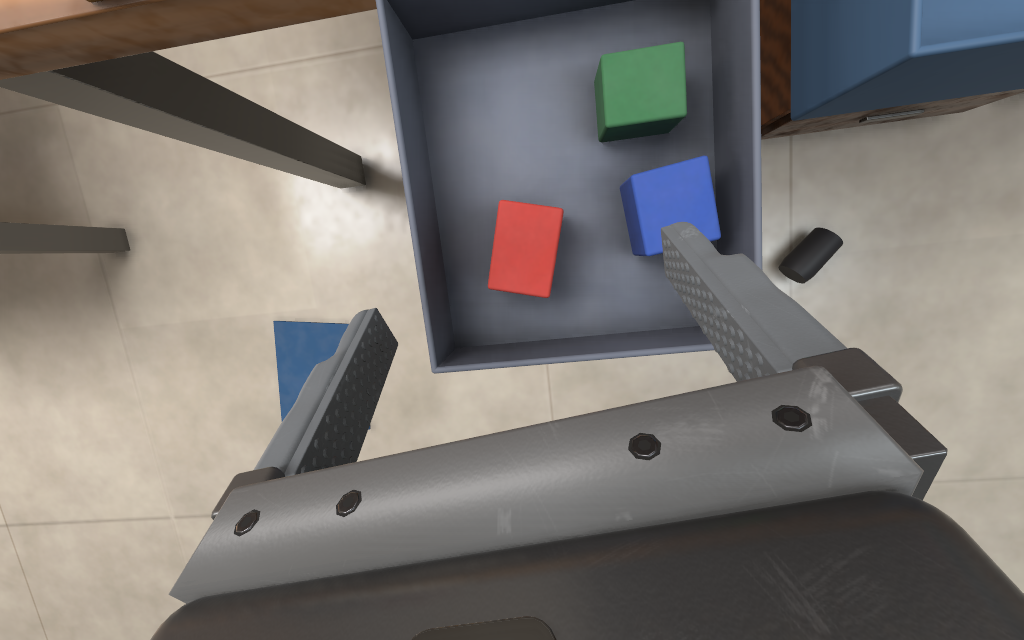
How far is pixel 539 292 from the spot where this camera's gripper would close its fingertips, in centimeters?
7.0

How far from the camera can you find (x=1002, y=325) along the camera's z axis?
0.925m

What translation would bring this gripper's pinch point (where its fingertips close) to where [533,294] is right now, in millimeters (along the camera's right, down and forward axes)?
(10, -3, 69)

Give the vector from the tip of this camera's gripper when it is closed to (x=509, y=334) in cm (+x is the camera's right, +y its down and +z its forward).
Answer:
(-0.4, 2.1, 11.1)

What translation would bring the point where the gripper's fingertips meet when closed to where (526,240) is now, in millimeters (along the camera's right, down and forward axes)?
(6, -32, 64)

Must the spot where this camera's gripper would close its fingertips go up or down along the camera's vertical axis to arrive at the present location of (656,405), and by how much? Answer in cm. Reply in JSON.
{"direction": "down", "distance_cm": 2.5}

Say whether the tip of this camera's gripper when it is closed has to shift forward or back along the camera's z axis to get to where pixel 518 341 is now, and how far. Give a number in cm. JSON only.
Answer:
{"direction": "forward", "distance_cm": 11.2}

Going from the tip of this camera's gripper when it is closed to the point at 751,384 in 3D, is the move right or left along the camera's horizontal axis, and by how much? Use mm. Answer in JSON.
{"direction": "right", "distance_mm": 36}

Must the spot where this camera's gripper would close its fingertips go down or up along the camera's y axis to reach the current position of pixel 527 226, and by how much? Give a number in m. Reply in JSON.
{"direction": "up", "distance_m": 0.040}

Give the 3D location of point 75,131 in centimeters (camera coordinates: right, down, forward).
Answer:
(-115.0, -49.6, 104.5)

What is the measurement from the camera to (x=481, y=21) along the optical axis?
0.229m

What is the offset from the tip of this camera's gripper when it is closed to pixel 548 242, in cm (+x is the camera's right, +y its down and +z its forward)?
(1.8, -3.1, 6.4)

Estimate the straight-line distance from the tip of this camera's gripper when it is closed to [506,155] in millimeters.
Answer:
129

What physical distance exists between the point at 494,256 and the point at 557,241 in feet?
0.117

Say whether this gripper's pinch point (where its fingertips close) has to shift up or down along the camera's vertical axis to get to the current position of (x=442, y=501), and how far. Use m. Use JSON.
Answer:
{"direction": "down", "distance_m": 0.040}

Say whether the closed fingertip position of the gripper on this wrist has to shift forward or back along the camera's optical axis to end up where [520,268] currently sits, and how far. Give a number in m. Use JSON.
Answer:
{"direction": "forward", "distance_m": 0.067}

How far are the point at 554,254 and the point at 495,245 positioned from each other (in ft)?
0.109

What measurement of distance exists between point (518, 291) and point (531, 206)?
4.7 centimetres

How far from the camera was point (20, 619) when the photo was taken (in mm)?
1361

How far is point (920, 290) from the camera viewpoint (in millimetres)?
928
